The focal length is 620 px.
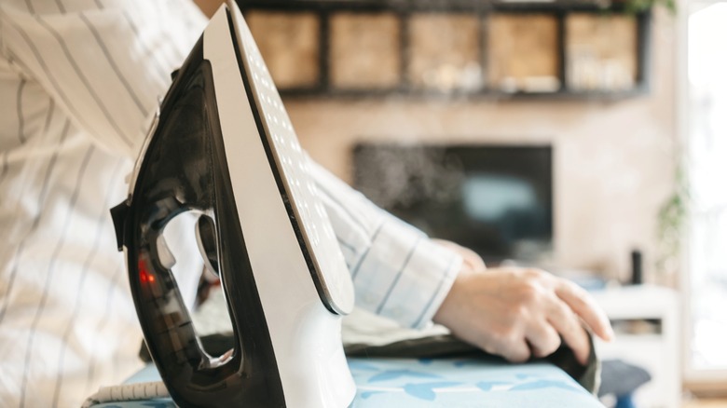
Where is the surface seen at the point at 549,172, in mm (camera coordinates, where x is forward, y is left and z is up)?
(2689, -805, 135)

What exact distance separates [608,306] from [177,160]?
2.29 metres

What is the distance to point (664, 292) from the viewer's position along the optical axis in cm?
242

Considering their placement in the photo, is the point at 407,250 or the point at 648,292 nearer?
the point at 407,250

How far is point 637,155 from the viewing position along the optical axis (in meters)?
2.80

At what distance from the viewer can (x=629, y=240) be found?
2.81 meters

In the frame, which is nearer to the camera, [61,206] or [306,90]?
[61,206]

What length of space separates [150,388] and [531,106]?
262 centimetres

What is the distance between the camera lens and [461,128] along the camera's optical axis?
2750mm

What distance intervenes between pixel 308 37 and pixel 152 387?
2.41 metres

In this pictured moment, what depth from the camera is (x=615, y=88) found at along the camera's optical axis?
8.61 feet

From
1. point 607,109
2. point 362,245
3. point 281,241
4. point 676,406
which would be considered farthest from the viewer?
point 607,109

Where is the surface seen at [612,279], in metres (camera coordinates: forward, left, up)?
(2.69, -1.08, -0.33)

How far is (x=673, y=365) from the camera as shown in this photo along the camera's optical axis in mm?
2363

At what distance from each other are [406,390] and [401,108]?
7.86 feet

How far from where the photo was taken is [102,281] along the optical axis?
1.52ft

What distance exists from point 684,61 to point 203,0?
229cm

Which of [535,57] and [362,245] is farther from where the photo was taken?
[535,57]

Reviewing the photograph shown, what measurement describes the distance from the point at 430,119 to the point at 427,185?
0.30 metres

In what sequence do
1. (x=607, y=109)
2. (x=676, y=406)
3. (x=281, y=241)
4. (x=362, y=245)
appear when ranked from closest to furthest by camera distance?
1. (x=281, y=241)
2. (x=362, y=245)
3. (x=676, y=406)
4. (x=607, y=109)

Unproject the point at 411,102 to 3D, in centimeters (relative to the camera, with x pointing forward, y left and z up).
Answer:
(270, -21, 44)

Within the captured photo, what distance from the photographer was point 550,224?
2.67 metres

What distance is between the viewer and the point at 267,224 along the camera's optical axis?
1.03 ft
